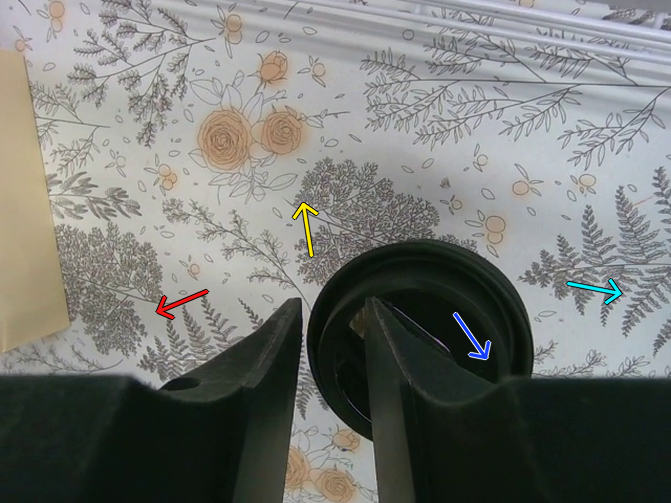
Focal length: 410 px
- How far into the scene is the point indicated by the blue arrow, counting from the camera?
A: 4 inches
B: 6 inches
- B
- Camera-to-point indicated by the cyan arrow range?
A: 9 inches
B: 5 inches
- A
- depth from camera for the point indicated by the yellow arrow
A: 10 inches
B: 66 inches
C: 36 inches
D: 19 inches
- A
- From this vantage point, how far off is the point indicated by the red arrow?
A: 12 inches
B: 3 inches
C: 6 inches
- A
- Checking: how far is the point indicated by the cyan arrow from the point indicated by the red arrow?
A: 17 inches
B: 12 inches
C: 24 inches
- B
